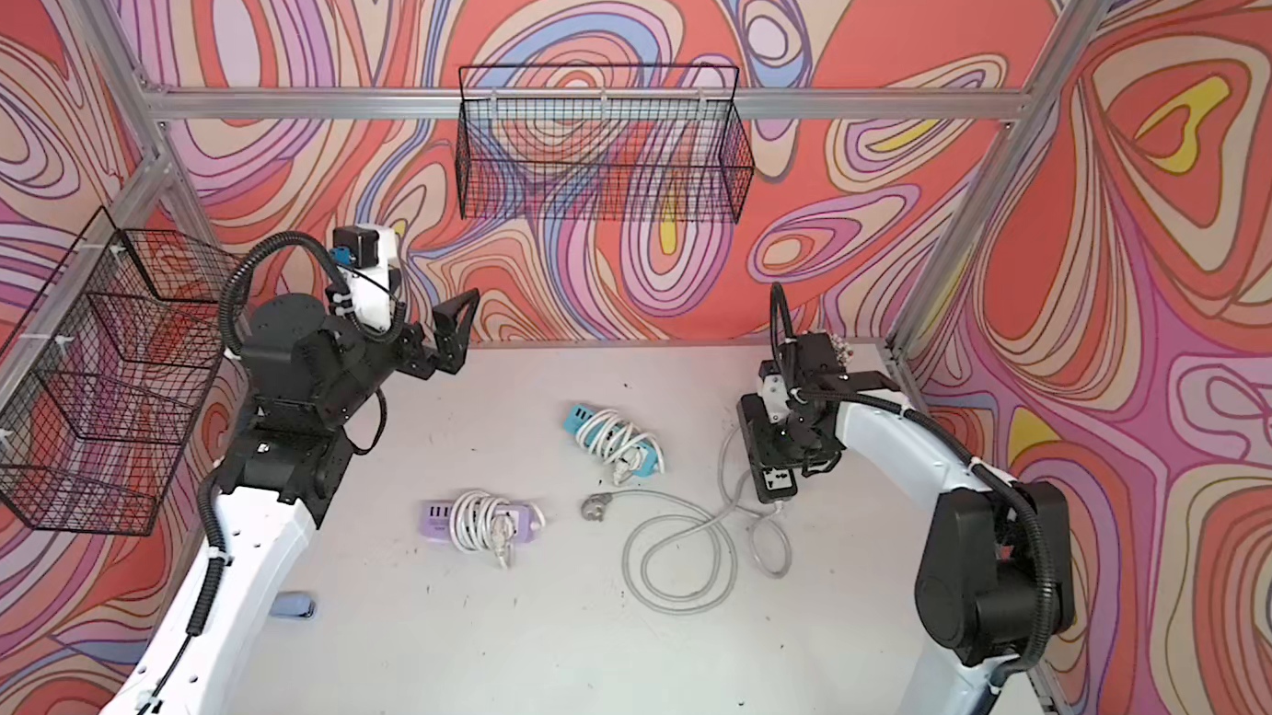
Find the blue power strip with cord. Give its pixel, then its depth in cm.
(630, 454), 99.6 cm
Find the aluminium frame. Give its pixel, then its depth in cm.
(1018, 104), 91.0 cm
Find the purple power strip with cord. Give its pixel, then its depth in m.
(479, 522), 0.919 m
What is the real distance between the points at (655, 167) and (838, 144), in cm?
26.4
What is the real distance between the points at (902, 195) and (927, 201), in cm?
4.2
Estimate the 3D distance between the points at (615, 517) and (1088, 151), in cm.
76.3
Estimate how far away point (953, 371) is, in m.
1.11
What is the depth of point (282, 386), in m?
0.51
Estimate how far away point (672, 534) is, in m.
0.99
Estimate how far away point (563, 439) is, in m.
1.07
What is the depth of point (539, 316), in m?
1.22
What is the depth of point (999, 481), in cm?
52.1
